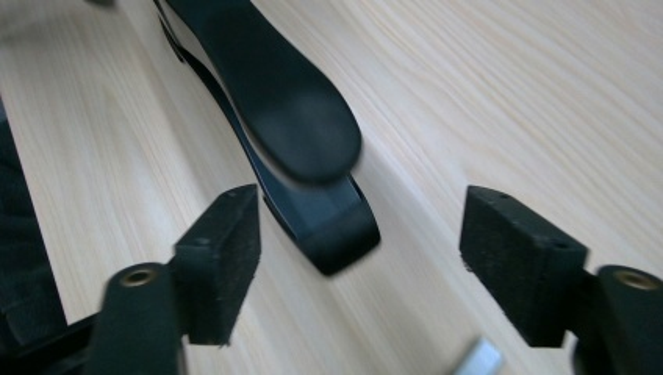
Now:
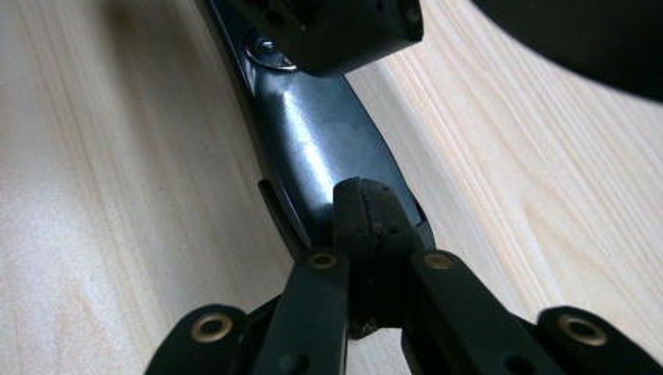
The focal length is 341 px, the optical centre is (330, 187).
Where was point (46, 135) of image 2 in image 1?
[157, 199]
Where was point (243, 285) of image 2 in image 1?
[264, 260]
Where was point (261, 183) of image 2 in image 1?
[266, 200]
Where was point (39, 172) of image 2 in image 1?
[158, 219]
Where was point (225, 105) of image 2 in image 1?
[242, 158]
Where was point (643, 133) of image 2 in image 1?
[606, 78]
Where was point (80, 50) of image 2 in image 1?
[164, 150]
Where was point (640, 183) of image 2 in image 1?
[598, 127]
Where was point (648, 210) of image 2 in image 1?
[606, 149]
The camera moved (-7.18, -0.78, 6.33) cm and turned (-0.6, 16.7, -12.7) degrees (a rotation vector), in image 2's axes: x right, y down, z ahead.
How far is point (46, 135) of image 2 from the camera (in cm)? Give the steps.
In image 1: (157, 199)
Lens distortion: small
Corrected for the turn = (157, 199) rotated by (0.6, -16.7, 12.7) degrees = (9, 138)
Disparity in x = 9 - 46 = -37 px
Pixels from centre = 9 - 330 = -321 px
Depth = (focal length * move right - pixels from centre * move ahead) / disparity = (341 * (-7.18) - (-321) * 6.33) / (-37) = (-2448.38 - (-2031.93)) / (-37) = -416.45 / (-37) = 11.3 cm
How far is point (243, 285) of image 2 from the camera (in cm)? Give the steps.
In image 1: (264, 260)
Lens distortion: small
Corrected for the turn = (264, 260) rotated by (0.6, -16.7, 12.7) degrees = (136, 234)
Disparity in x = 136 - 243 = -107 px
Pixels from centre = 136 - 330 = -194 px
Depth = (focal length * move right - pixels from centre * move ahead) / disparity = (341 * (-7.18) - (-194) * 6.33) / (-107) = (-2448.38 - (-1228.02)) / (-107) = -1220.36 / (-107) = 11.4 cm
